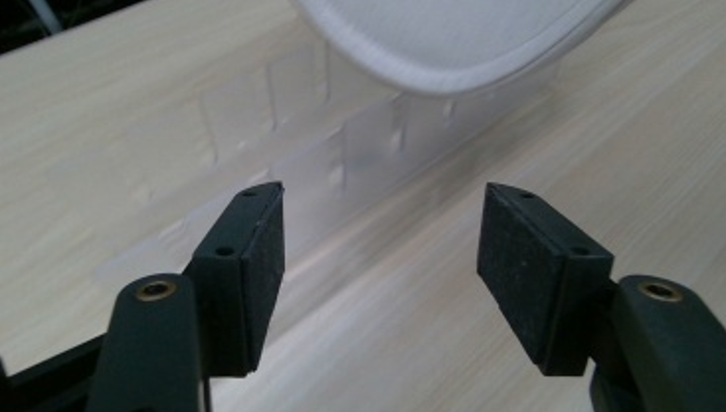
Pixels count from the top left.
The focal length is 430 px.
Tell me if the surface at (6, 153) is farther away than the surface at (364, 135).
Yep.
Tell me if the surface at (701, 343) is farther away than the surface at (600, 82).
Nope.
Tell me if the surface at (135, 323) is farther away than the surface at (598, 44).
Nope.
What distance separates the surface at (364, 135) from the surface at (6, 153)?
About 26.5 cm.
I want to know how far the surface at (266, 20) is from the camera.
About 38.7 cm.
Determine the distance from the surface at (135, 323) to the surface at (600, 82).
About 33.4 cm.
